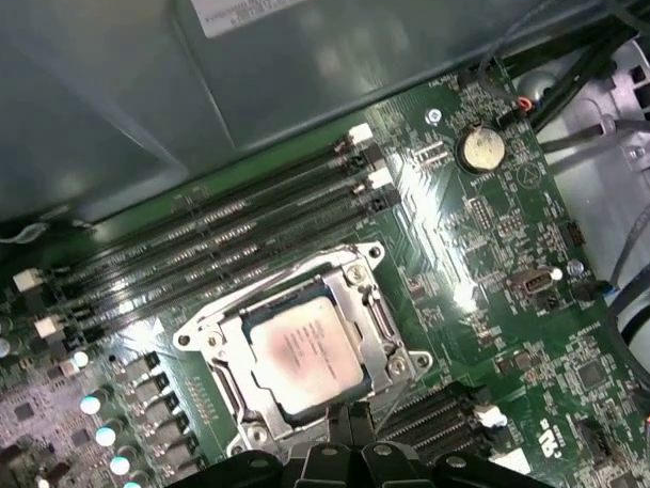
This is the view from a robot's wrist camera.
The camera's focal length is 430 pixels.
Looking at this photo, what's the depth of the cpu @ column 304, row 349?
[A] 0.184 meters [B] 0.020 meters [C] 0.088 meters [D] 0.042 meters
[A] 0.184 meters

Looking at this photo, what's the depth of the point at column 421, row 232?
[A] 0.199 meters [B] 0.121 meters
[A] 0.199 meters

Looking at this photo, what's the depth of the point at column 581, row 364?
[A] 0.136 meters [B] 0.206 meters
[B] 0.206 meters

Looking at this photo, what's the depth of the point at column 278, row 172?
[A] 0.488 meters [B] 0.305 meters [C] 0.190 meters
[C] 0.190 meters

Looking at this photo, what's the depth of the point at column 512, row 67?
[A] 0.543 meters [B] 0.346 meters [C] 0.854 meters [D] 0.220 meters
[D] 0.220 meters

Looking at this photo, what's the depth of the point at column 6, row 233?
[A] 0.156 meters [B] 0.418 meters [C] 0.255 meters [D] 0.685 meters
[A] 0.156 meters

